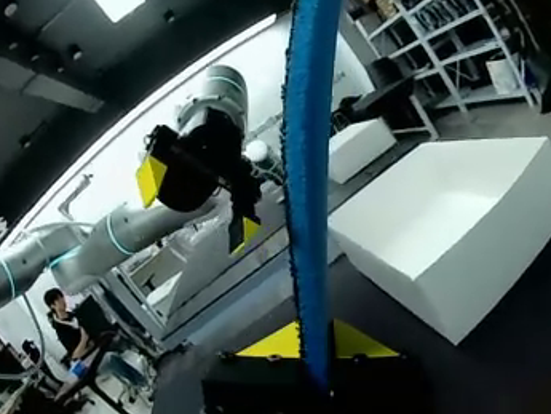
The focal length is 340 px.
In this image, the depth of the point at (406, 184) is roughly 62.5 centimetres.
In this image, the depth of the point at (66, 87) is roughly 310.1 centimetres.
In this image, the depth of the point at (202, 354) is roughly 87.7 centimetres.
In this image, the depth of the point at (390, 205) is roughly 60.2 centimetres.
